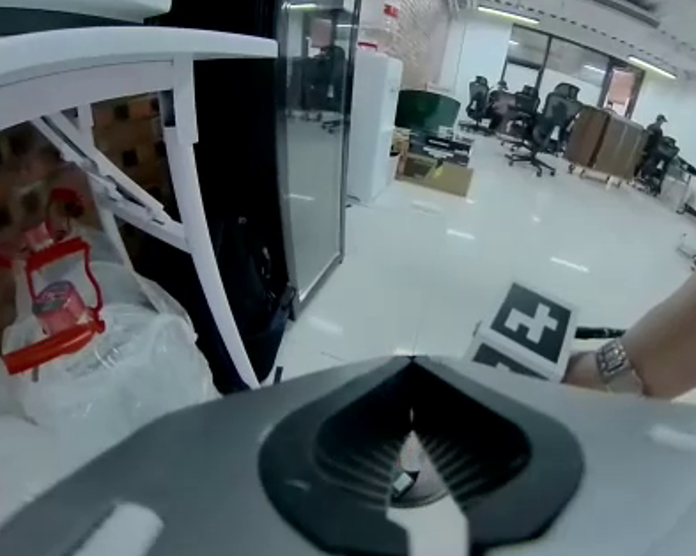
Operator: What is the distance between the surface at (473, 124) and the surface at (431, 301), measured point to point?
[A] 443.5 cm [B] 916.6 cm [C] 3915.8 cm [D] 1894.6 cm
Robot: A
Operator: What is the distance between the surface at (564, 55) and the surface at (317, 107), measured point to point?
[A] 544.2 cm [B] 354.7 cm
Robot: A
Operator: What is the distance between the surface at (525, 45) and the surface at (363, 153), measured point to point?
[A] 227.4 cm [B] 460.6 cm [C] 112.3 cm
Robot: B
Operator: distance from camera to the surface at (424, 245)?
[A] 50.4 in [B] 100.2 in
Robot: A
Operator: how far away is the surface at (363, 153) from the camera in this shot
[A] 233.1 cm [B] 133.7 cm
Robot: B
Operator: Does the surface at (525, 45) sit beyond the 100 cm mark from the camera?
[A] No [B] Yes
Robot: B
